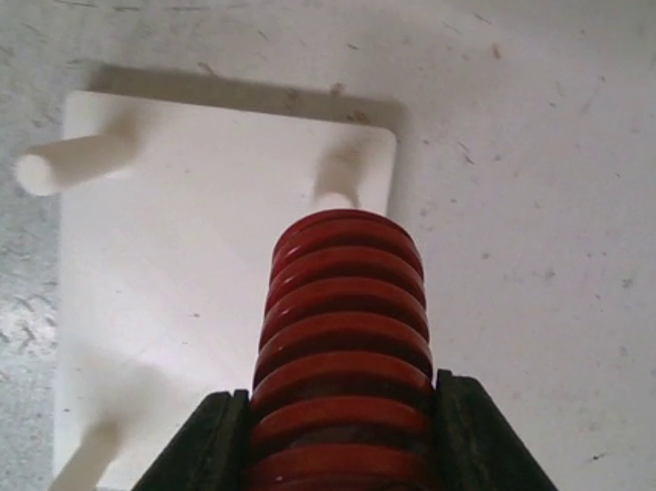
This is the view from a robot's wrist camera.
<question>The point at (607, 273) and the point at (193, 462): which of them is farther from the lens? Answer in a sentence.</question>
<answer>For the point at (607, 273) versus the point at (193, 462), the deeper object is the point at (607, 273).</answer>
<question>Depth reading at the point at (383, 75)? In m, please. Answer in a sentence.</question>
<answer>The camera sees the point at (383, 75) at a depth of 0.219 m.</answer>
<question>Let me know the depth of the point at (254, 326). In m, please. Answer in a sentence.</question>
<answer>The distance between the camera and the point at (254, 326) comes out to 0.231 m.</answer>
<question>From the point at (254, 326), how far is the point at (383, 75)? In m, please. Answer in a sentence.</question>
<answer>The point at (383, 75) lies at a distance from the point at (254, 326) of about 0.107 m.</answer>
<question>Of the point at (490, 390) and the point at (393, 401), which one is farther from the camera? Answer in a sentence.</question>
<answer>For the point at (393, 401) versus the point at (490, 390), the deeper object is the point at (490, 390).</answer>
